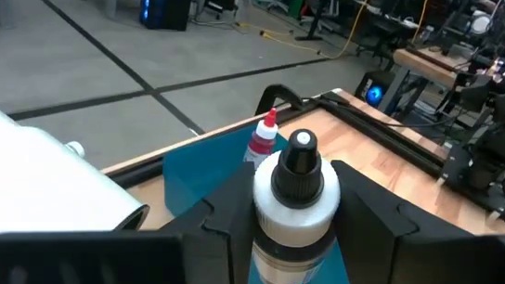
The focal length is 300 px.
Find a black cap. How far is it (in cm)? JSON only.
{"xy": [296, 181], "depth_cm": 8.0}
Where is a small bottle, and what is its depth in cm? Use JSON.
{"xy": [261, 144], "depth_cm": 40.6}
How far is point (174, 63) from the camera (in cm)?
262.9
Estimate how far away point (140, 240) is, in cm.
3.6
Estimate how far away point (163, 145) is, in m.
1.721
